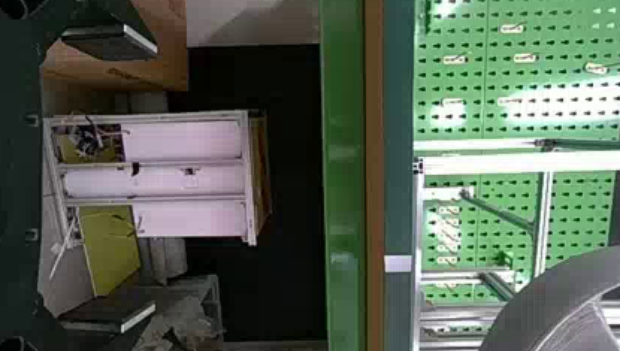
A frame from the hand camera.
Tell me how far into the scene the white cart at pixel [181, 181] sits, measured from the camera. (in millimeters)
approximately 860 mm

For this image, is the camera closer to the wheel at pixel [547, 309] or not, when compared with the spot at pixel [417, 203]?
yes

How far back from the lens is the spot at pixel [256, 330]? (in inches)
approximately 53 in

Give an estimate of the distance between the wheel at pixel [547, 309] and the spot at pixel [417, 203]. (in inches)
approximately 6 in

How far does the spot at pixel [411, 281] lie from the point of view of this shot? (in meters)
approximately 0.38 m

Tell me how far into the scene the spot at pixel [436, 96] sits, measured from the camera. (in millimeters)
approximately 1153 mm

